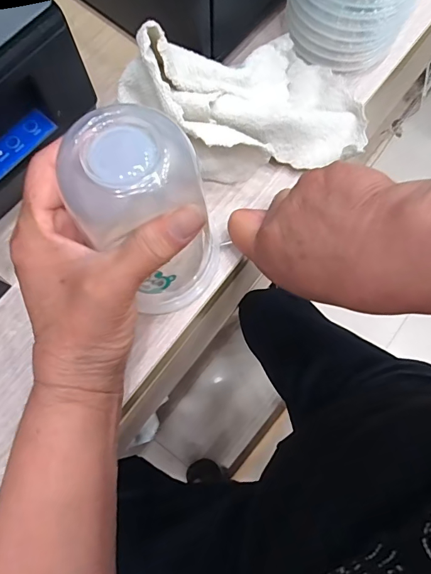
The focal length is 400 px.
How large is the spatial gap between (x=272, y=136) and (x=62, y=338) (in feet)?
0.621

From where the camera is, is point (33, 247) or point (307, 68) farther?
point (307, 68)

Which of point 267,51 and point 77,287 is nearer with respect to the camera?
point 77,287

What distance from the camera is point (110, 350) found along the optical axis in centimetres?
19.8

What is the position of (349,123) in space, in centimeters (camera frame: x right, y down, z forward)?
(9.8, -12.0, 29.5)

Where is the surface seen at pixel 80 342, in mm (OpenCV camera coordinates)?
(-64, 26, 190)

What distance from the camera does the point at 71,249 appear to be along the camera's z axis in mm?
194

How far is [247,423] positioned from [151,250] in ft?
3.349

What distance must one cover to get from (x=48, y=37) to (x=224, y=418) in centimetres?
105.0

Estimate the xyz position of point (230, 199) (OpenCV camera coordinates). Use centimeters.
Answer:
(1.1, -6.3, 29.1)

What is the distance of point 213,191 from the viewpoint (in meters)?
0.293

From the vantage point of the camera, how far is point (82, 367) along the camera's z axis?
19.7cm

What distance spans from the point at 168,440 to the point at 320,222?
3.357ft

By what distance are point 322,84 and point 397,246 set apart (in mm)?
182

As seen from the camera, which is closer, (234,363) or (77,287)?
(77,287)

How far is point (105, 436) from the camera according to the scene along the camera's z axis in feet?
0.705

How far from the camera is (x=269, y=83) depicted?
0.296 m

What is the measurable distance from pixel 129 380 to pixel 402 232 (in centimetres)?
18.1

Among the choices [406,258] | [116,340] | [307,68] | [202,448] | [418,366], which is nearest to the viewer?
[406,258]

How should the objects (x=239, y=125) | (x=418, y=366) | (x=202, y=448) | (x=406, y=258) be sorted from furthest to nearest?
(x=202, y=448) → (x=418, y=366) → (x=239, y=125) → (x=406, y=258)

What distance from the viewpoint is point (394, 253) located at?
0.584ft

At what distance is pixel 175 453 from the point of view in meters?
1.094

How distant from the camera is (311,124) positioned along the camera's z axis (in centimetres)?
27.8
